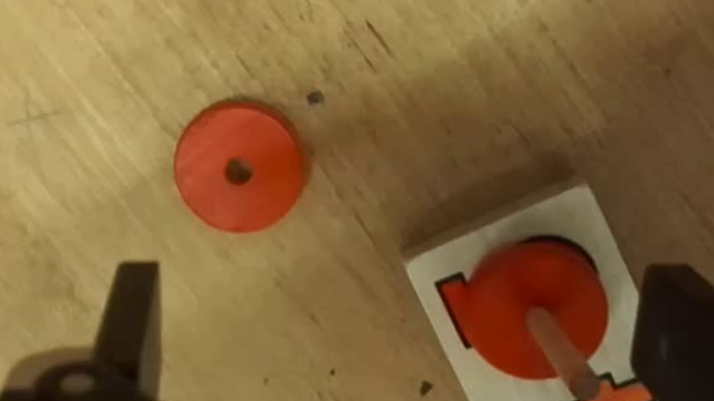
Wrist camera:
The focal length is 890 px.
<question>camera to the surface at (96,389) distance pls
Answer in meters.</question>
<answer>0.110</answer>
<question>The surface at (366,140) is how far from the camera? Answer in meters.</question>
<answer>0.254</answer>
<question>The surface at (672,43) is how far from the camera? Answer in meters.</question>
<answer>0.249</answer>
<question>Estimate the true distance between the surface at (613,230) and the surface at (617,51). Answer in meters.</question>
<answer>0.050</answer>
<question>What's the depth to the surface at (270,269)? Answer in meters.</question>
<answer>0.263</answer>
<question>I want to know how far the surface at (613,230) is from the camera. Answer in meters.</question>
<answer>0.262</answer>
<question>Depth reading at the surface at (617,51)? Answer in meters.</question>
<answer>0.249</answer>
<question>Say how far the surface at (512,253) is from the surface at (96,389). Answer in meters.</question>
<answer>0.153</answer>
